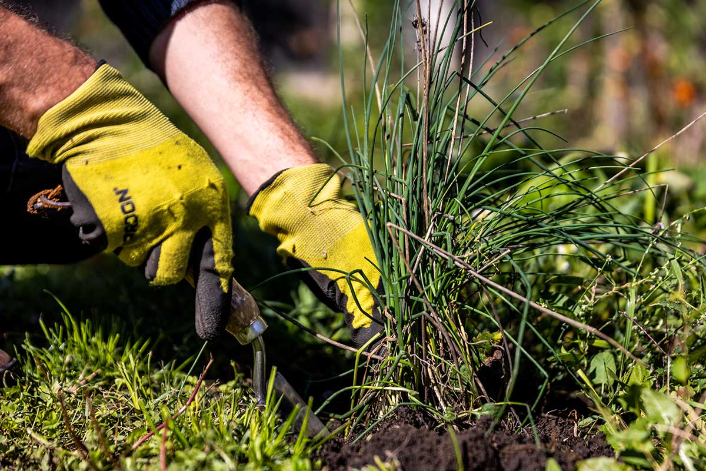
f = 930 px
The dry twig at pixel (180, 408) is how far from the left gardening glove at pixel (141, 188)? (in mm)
160 mm
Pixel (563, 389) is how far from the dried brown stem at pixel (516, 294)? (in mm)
191 mm
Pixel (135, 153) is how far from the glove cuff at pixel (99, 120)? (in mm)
34 mm
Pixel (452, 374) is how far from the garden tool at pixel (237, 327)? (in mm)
158 mm
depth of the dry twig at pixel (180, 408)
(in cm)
67.1 cm
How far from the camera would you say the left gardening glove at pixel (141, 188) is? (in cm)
64.9 cm
